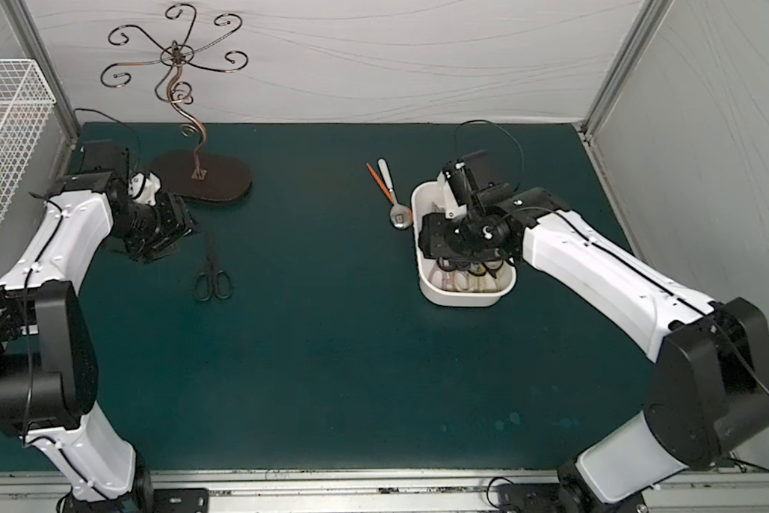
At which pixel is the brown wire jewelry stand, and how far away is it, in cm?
(217, 179), 114.4 cm
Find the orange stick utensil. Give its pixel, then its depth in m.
(376, 176), 1.152 m
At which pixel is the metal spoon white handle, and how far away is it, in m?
(401, 215), 1.081 m
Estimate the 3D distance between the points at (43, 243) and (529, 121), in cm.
108.8
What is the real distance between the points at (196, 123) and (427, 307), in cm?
53.5
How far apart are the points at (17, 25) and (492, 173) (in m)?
0.892
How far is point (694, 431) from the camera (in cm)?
45.3
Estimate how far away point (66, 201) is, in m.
0.627
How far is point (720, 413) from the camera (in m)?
0.448
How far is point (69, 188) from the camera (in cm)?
65.5
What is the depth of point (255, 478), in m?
0.812
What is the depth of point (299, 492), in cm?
78.7
